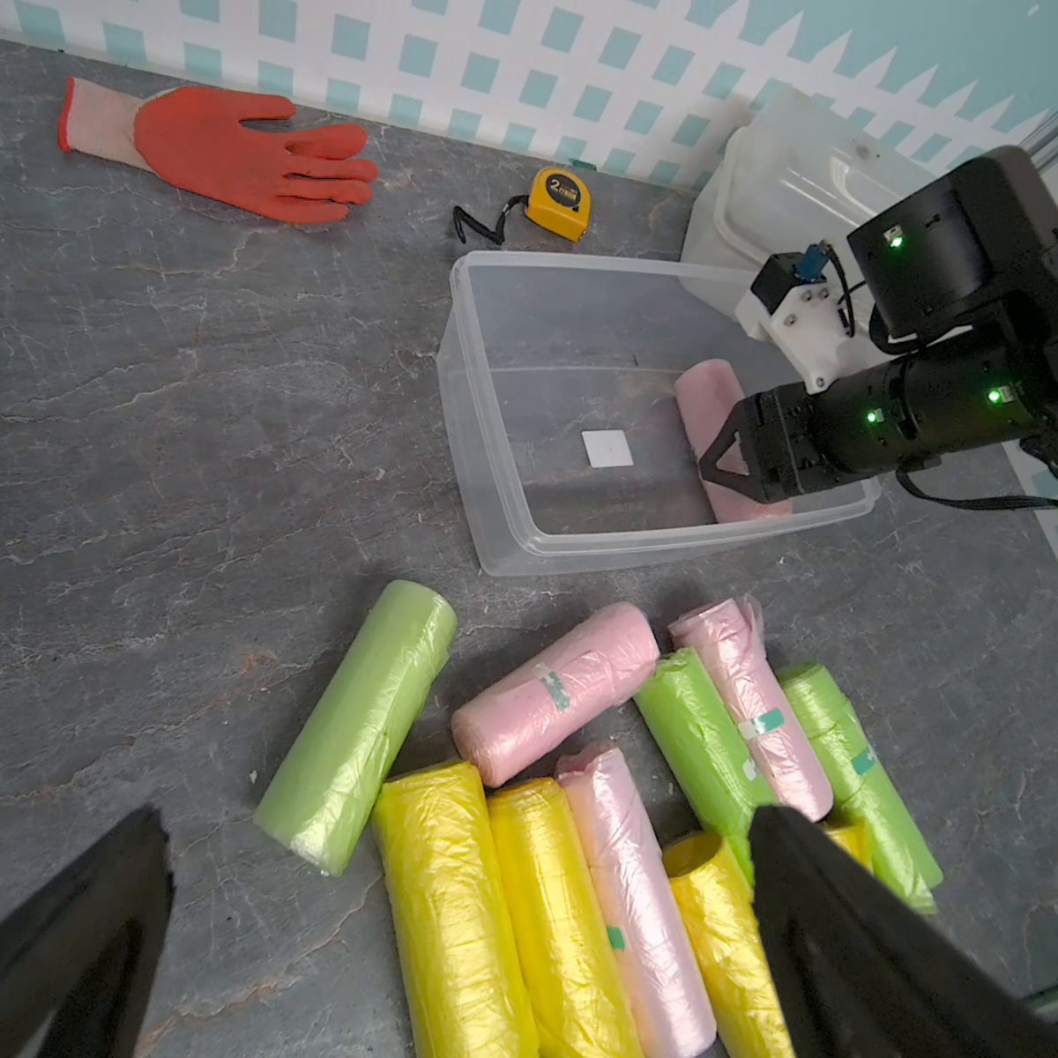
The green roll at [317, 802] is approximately 5 centimeters in width.
